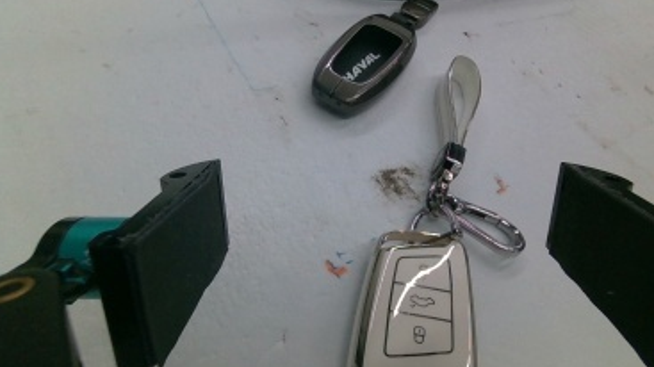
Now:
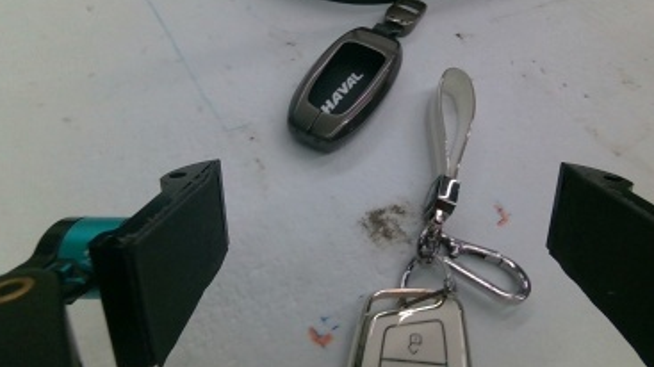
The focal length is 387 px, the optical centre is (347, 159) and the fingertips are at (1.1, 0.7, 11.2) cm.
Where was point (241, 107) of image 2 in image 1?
[267, 72]
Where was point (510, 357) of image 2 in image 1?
[505, 301]
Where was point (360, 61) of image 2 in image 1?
[378, 43]
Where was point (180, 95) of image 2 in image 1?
[212, 56]
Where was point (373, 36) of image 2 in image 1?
[390, 23]
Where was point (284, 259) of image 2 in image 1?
[304, 201]
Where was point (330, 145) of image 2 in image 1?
[350, 109]
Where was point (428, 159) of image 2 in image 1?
[436, 133]
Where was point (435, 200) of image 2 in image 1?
[443, 162]
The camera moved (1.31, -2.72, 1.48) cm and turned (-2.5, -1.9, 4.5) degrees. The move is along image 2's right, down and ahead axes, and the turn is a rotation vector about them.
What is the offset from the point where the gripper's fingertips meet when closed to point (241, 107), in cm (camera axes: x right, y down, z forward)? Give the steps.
Match in image 1: (267, 72)
Lens distortion: small
Corrected for the turn = (267, 72) rotated by (2.5, 1.9, -4.5) degrees = (272, 61)
Shift in y = 61 - 107 = -46 px
Pixels from centre = 61 - 159 = -98 px
Depth = (focal length × move down - pixels from centre × move ahead) / shift = (387 × (-2.72) - (-98) × 1.48) / (-46) = (-1052.64 - (-145.04)) / (-46) = -907.6 / (-46) = 19.7 cm
Right of the camera = (x - centre x) × depth / focal length = (241 - 347) × 19.7 / 387 = -5.4 cm
Down from the camera = (y - centre y) × depth / focal length = (107 - 159) × 19.7 / 387 = -2.6 cm
Offset = (right, down, depth) - fingertips = (-5.4, -2.6, 19.7) - (1.1, 0.7, 11.2) = (-6.5, -3.3, 8.5) cm
Between the fingers? no
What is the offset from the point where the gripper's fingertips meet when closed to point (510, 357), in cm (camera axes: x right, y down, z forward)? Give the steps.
Match in image 1: (505, 301)
Lens distortion: small
Corrected for the turn = (505, 301) rotated by (2.5, 1.9, -4.5) degrees = (528, 271)
Shift in y = 271 - 357 = -86 px
Pixels from centre = 271 - 159 = 112 px
Depth = (focal length × move down - pixels from centre × move ahead) / shift = (387 × (-2.72) - 112 × 1.48) / (-86) = (-1052.64 - 165.76) / (-86) = -1218.4 / (-86) = 14.2 cm
Right of the camera = (x - centre x) × depth / focal length = (510 - 347) × 14.2 / 387 = 6.0 cm
Down from the camera = (y - centre y) × depth / focal length = (357 - 159) × 14.2 / 387 = 7.3 cm
Offset = (right, down, depth) - fingertips = (6.0, 7.3, 14.2) - (1.1, 0.7, 11.2) = (4.9, 6.6, 3.0) cm
Between the fingers? no
